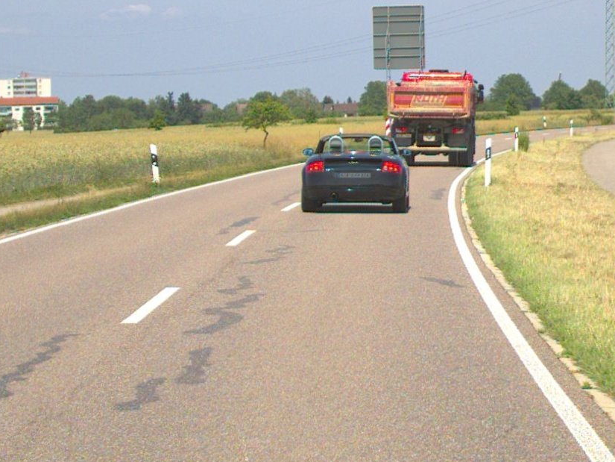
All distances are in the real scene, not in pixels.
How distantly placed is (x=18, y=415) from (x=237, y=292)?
949 cm

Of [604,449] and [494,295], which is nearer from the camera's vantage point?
[604,449]

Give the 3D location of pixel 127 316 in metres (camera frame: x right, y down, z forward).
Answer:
(-1.40, 0.66, 19.83)

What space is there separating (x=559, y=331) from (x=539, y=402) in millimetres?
4846

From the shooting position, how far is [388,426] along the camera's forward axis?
1284 cm

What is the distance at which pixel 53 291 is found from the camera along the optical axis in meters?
22.6

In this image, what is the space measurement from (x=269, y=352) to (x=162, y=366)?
132 centimetres

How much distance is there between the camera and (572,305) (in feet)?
67.8

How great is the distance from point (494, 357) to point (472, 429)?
3949 mm

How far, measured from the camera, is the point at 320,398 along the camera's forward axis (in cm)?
1415

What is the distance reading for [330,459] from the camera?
11.6 metres

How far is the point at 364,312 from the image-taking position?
20.3 metres

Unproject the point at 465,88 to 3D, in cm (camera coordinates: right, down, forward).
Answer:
(483, -432, 7794)

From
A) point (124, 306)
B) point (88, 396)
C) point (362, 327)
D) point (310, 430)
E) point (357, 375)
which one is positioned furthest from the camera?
point (124, 306)

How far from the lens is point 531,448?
12094 mm

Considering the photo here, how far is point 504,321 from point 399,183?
21198mm

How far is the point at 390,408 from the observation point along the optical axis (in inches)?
542

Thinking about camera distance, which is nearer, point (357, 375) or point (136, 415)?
point (136, 415)

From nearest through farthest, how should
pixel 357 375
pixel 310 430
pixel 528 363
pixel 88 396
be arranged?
pixel 310 430
pixel 88 396
pixel 357 375
pixel 528 363

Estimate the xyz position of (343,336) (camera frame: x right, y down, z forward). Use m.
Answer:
(0.25, 0.74, 18.22)

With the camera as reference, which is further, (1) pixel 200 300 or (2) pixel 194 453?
(1) pixel 200 300

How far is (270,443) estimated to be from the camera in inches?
481

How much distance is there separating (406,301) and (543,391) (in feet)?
22.6
